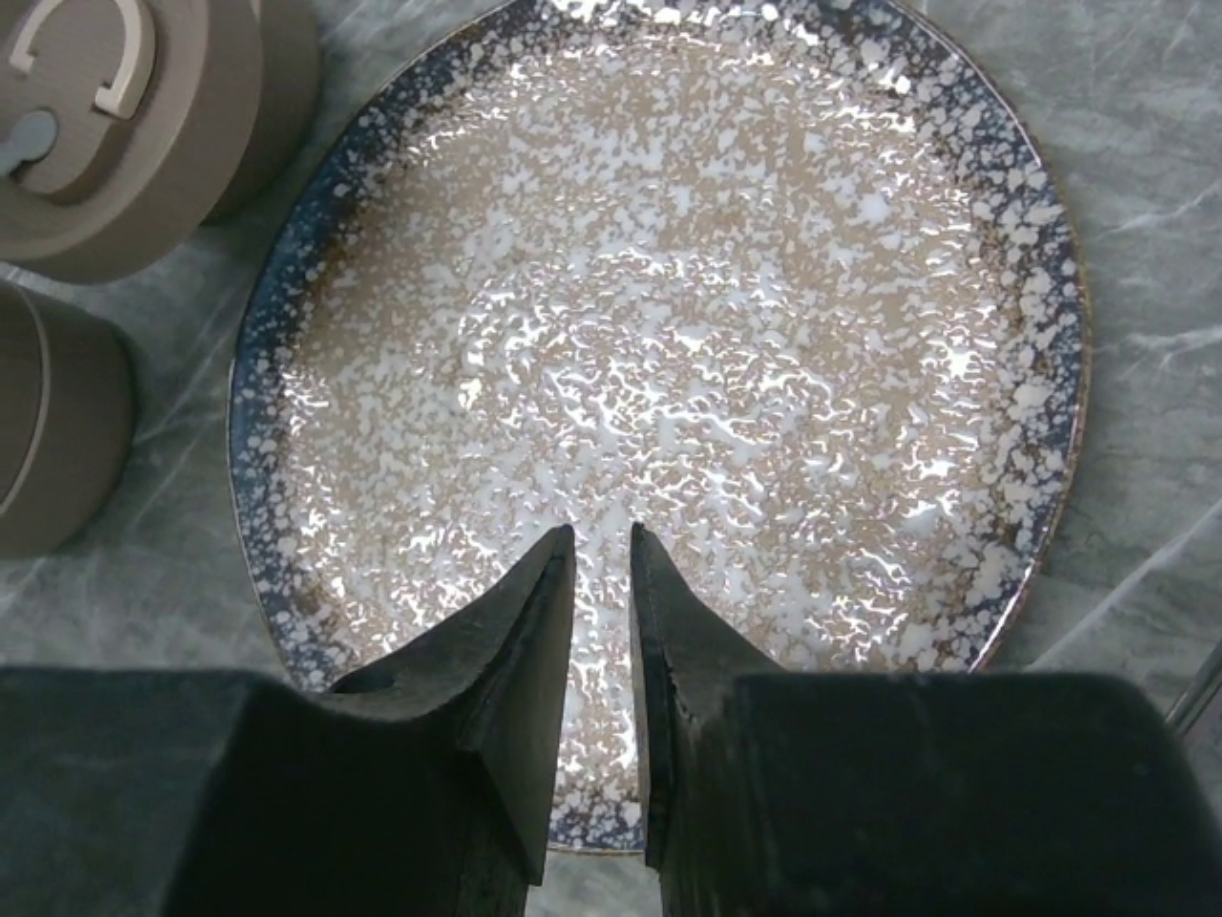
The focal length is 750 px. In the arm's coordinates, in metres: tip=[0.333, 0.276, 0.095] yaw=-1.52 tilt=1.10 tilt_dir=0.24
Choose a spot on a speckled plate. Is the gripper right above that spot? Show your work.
Speckled plate: at (715, 272)
Spot straight below the gripper: (701, 565)
Offset right in the image ≈ 0.007 m
Offset up in the image ≈ 0.089 m
Image right, in the arm's axes = (cos(yaw), sin(yaw)) = (cos(-1.52), sin(-1.52)) = (0.051, -0.999)
Image up, in the arm's axes = (-sin(yaw), cos(yaw)) = (0.999, 0.051)
Move = offset right · image right + offset up · image up = 0.007 · (0.051, -0.999) + 0.089 · (0.999, 0.051) = (0.089, -0.002) m
Goal = tip + move = (0.333, 0.276) + (0.089, -0.002) = (0.422, 0.274) m
Length of the move = √(0.089² + (-0.002)²) = 0.089 m
Lined up (within 0.02 m)? 0.089 ≥ 0.02, so no
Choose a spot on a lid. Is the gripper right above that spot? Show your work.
Lid: at (149, 85)
Spot straight below the gripper: (701, 565)
Offset right in the image ≈ -0.141 m
Offset up in the image ≈ 0.138 m
Image right, in the arm's axes = (cos(yaw), sin(yaw)) = (cos(-1.52), sin(-1.52)) = (0.051, -0.999)
Image up, in the arm's axes = (-sin(yaw), cos(yaw)) = (0.999, 0.051)
Move = offset right · image right + offset up · image up = -0.141 · (0.051, -0.999) + 0.138 · (0.999, 0.051) = (0.131, 0.148) m
Goal = tip + move = (0.333, 0.276) + (0.131, 0.148) = (0.464, 0.424) m
Length of the move = √(0.131² + 0.148²) = 0.198 m
Lined up (within 0.02 m)? 0.198 ≥ 0.02, so no
